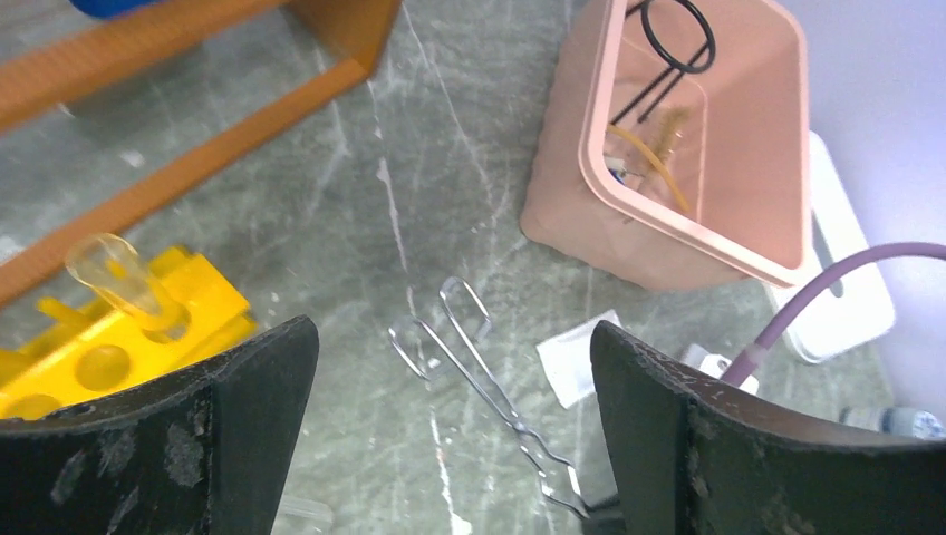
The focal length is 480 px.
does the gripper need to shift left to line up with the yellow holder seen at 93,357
yes
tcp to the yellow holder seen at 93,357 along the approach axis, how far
The yellow holder seen at 93,357 is 0.028 m ahead.
